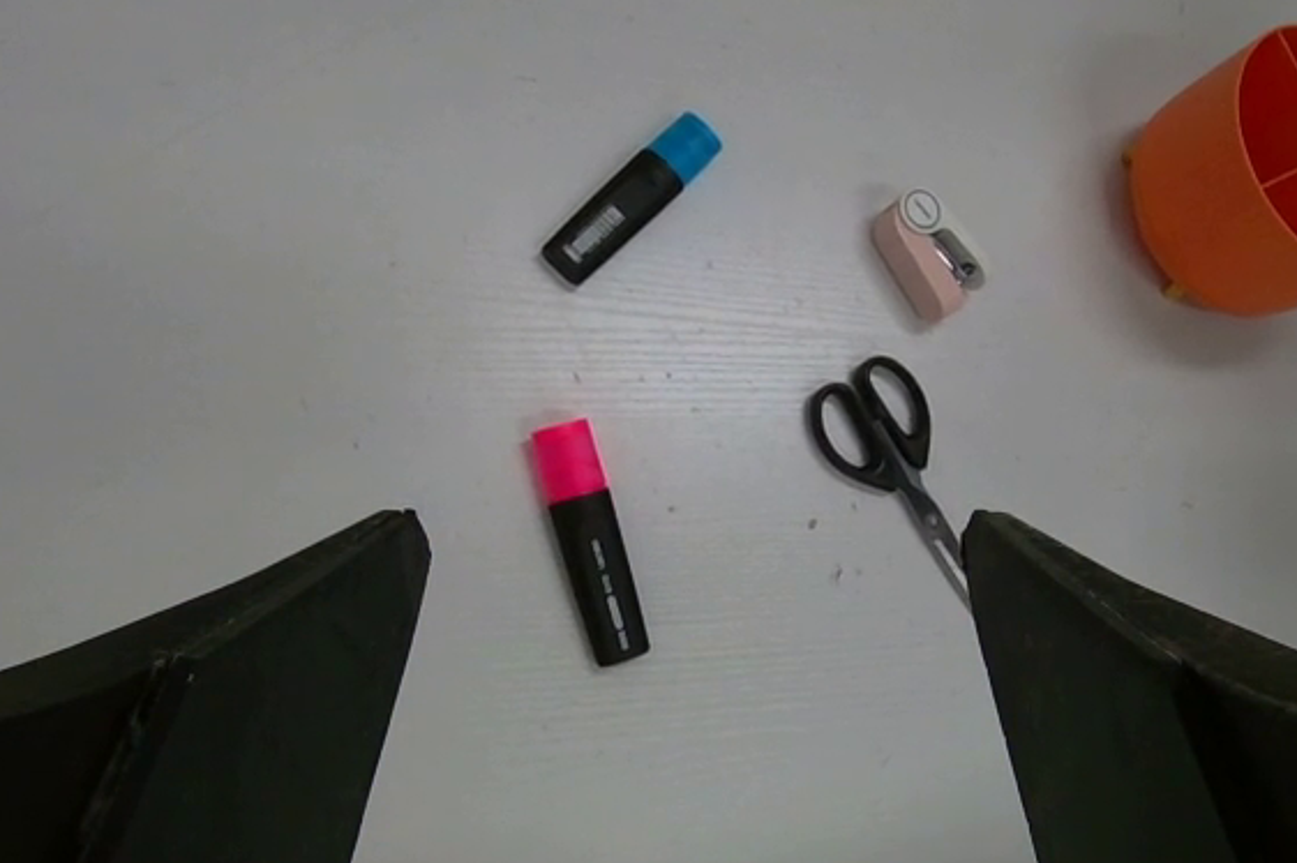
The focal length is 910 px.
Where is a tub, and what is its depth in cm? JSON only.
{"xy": [1279, 178], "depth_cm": 46.5}
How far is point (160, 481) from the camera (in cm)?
34.1
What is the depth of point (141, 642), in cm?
8.9
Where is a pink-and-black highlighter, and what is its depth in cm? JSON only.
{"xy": [587, 543], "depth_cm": 37.9}
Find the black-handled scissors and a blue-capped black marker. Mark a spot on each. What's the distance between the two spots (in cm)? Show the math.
Black-handled scissors: at (885, 437), depth ≈ 44.7 cm
Blue-capped black marker: at (633, 201), depth ≈ 41.7 cm
Offset across the image ≈ 16.3 cm
Depth offset = 44.7 - 41.7 = 3.0 cm
Distance = √(offset across the image² + depth offset²) = √(16.3² + 3.0²) = 16.6 cm
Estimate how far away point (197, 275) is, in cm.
36.0
